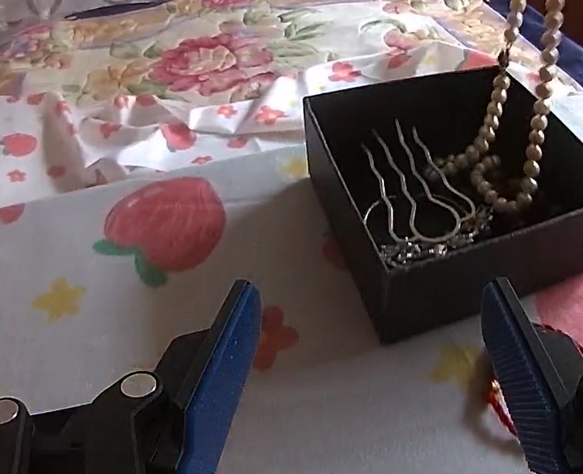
> Looking at this photo, would you say the surface at column 27, row 177 is nearer to the camera than the surface at column 329, row 95? Answer yes or no.
No
> Report the point-to-point distance between the surface at column 376, row 314 and the surface at column 70, row 260. Report lengths in m. Leave out the unit.
0.180
> Which is the closer of the two, the surface at column 532, row 423 or the surface at column 70, row 260?
surface at column 532, row 423
> What is the distance between the surface at column 72, row 331 and the surface at column 532, row 423, measured point to point, in m? Leave out the unit.
0.230
> I'd like the distance from the camera to the surface at column 376, row 314. Report lengths in m. Leave out the unit.
0.214
> Let me know the depth of the surface at column 205, row 313. Report lengths in m. Leave out the unit.
0.242
